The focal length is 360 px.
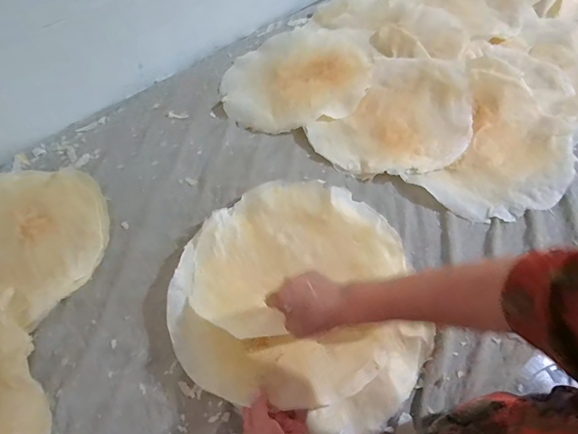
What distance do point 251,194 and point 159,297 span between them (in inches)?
9.74

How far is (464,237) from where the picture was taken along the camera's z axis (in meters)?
0.657

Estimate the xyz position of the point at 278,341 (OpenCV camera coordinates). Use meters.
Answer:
(-0.016, 0.193, 0.555)

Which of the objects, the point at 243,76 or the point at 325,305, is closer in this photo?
the point at 325,305

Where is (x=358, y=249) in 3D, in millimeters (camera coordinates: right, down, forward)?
(124, 59, 643)

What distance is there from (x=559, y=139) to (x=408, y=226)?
36.8 centimetres

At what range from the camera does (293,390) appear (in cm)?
51.1

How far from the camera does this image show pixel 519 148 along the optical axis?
0.746 metres

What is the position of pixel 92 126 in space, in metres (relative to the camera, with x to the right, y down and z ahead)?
(-0.477, -0.219, 0.869)

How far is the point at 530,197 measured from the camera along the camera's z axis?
2.257 ft

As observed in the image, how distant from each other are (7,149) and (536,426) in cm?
111.2

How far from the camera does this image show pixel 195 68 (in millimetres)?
988

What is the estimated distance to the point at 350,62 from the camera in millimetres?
908

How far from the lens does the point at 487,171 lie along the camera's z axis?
0.722m

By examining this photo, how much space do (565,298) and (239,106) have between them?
0.753 metres

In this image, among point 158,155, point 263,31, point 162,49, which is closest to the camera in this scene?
point 158,155

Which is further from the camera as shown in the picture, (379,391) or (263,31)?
(263,31)

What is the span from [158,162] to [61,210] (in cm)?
21.2

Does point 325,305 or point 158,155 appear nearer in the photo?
point 325,305

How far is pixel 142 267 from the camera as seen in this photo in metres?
0.654

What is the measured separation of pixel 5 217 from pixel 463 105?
3.242 feet

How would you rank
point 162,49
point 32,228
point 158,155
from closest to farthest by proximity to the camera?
point 32,228
point 158,155
point 162,49

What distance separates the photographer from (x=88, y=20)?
31.30 inches
